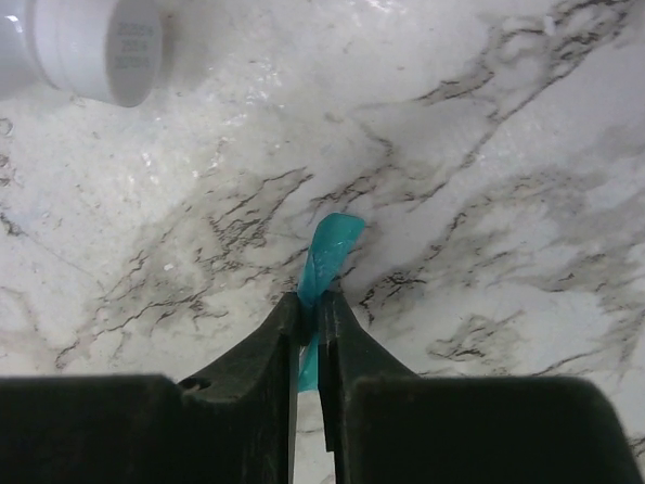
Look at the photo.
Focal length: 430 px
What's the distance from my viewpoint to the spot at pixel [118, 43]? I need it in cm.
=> 9.7 cm
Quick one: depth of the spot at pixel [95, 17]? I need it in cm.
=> 9.2 cm
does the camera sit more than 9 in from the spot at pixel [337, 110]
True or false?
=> False
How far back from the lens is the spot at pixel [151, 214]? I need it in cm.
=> 14.7 cm
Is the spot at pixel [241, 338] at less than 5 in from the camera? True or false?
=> False
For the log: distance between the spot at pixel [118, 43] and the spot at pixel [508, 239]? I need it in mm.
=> 123 mm
